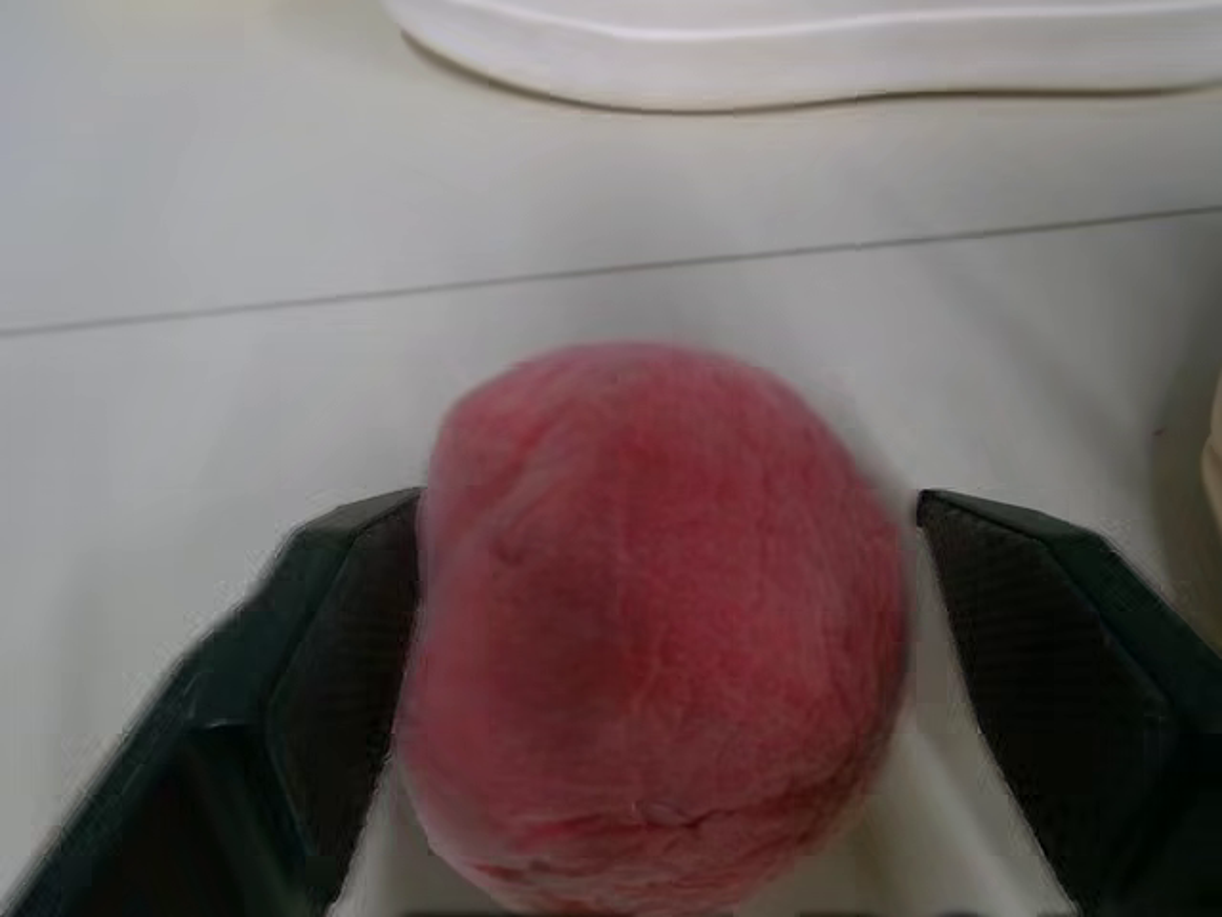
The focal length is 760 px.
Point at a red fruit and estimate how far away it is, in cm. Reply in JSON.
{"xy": [652, 688], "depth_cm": 6.9}
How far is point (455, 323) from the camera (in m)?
0.16
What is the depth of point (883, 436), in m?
0.14
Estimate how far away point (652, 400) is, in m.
0.08
